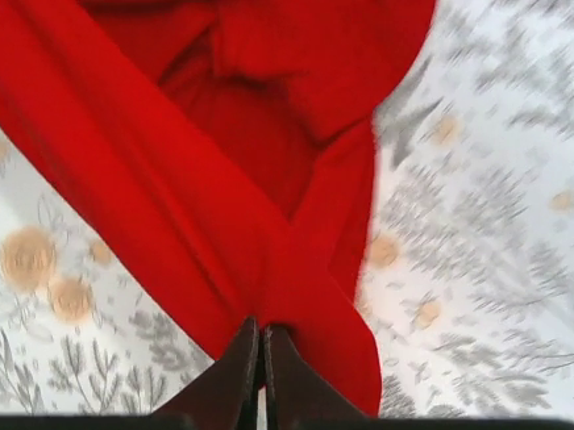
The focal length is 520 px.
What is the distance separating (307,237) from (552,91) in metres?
0.168

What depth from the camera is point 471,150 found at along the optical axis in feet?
1.018

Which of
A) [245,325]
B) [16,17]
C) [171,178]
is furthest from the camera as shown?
[16,17]

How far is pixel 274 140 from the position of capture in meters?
0.311

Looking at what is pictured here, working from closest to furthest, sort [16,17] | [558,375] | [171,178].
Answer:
[171,178] < [16,17] < [558,375]

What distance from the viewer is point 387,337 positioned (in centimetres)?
29.9

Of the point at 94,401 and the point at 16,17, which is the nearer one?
the point at 16,17

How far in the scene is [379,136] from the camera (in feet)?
1.043

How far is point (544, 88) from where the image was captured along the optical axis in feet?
1.020

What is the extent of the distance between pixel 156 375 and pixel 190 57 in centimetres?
19.5

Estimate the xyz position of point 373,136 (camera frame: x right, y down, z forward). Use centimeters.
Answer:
(5.0, -4.5, 30.8)

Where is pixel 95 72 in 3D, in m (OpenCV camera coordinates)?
(-0.072, -0.053, 0.197)

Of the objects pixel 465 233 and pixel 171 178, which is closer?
pixel 171 178

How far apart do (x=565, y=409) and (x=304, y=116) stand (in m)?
0.220

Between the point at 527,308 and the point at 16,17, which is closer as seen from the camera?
the point at 16,17

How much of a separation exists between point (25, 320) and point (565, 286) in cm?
33.1

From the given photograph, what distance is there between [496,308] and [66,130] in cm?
24.2

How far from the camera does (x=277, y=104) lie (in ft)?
1.025

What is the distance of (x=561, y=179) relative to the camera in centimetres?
30.2

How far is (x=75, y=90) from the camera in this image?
20.1cm

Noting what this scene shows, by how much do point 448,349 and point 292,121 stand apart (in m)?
0.160

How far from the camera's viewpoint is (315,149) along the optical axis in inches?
12.12

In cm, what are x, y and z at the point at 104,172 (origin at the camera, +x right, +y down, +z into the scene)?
(-6.8, -1.6, 19.2)
